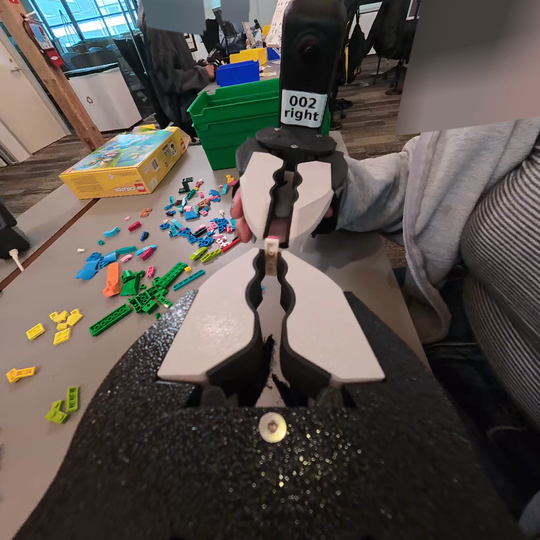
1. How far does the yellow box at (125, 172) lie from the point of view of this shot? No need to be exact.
about 48 centimetres
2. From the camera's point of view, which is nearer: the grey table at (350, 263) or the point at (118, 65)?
the grey table at (350, 263)
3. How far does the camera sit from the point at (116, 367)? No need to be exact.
about 7 centimetres
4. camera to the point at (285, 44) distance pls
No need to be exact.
about 17 centimetres
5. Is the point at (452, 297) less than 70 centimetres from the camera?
yep
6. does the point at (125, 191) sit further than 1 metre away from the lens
nope
